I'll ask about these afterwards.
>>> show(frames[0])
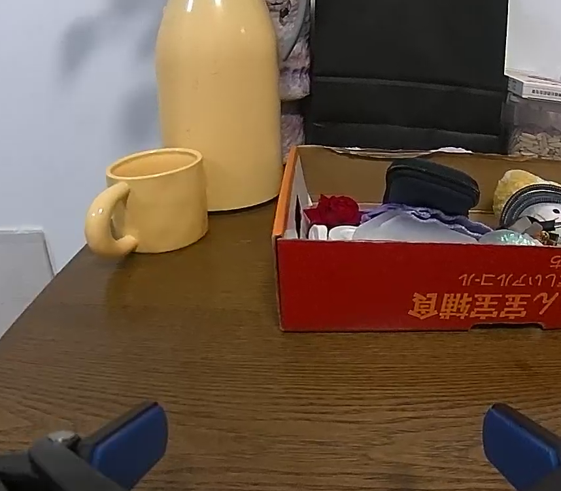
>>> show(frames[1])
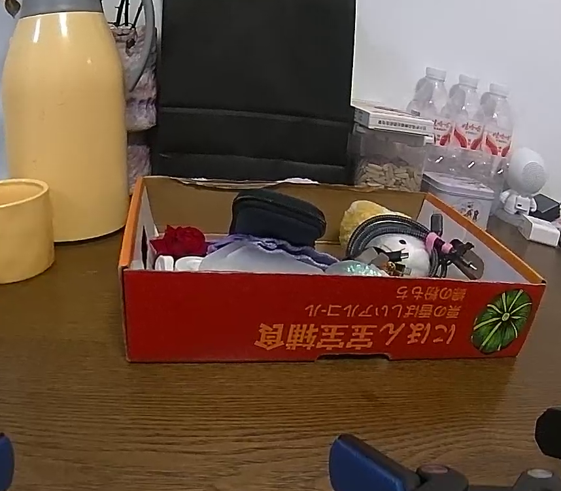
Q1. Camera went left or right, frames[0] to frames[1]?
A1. right

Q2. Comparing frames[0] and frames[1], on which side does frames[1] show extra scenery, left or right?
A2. right

